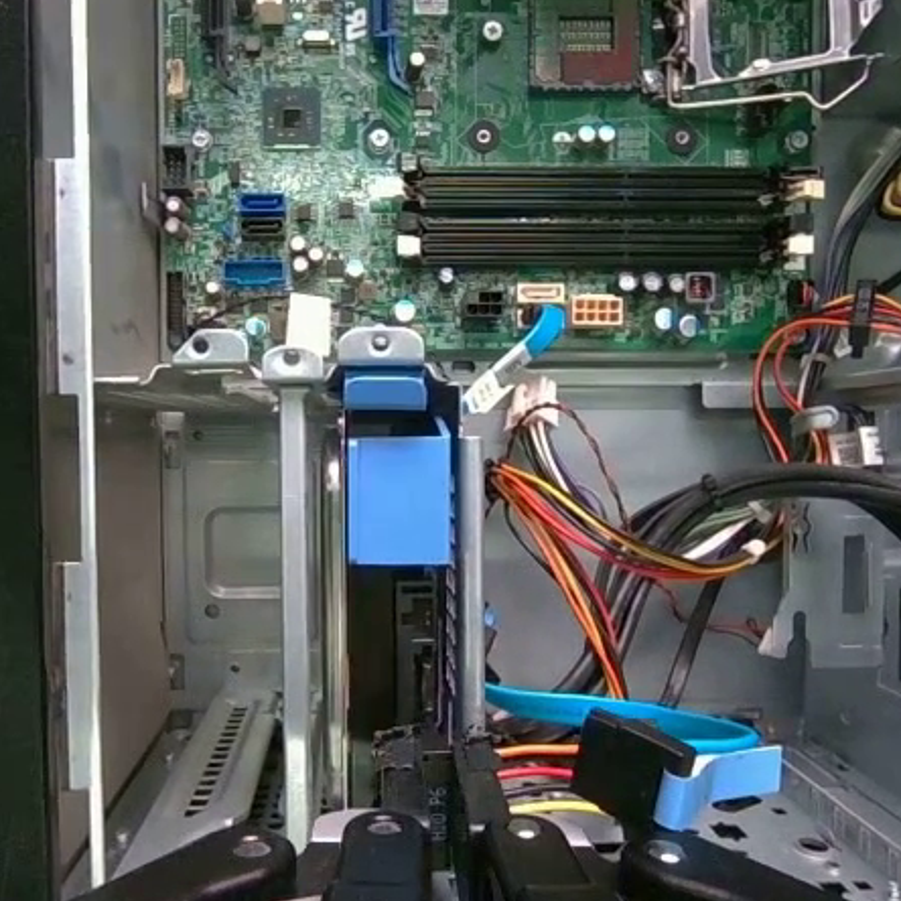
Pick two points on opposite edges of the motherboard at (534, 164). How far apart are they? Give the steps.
Real span: about 24.2 cm
Opposite edges: (163, 164), (808, 164)
Apparent span = 808 - 163 = 645 px
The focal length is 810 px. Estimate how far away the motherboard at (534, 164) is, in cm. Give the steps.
Depth = focal length * real span / apparent span = 810 * 24.2 / 645 = 30.4 cm
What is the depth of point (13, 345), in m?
0.146
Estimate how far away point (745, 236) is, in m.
0.296
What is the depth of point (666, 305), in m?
0.301
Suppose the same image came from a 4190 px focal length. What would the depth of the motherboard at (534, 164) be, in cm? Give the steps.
Depth = focal length * real span / apparent span = 4190 * 24.2 / 645 = 157.2 cm
